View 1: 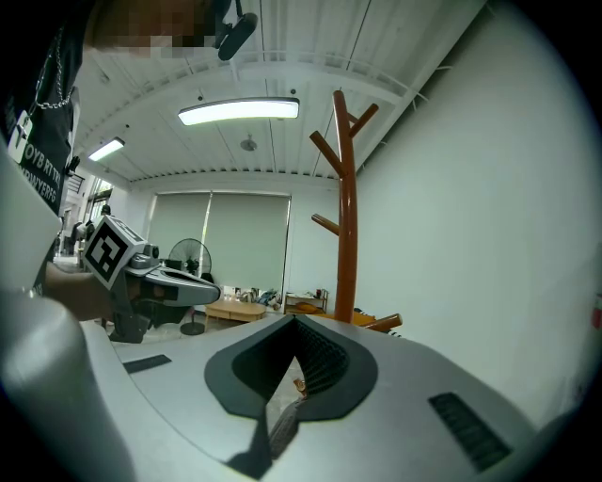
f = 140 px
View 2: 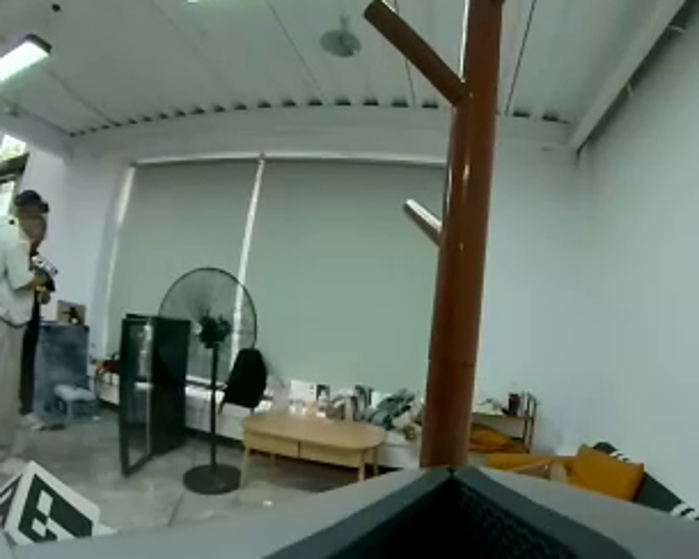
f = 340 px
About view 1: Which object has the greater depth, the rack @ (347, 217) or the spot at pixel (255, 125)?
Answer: spot at pixel (255, 125)
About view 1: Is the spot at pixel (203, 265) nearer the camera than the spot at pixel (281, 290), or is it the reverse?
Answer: spot at pixel (203, 265)
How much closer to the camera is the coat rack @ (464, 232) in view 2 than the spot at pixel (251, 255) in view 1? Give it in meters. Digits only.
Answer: 2.45
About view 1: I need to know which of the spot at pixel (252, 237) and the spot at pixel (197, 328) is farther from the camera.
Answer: spot at pixel (252, 237)
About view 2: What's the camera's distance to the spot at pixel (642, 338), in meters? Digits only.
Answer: 1.23
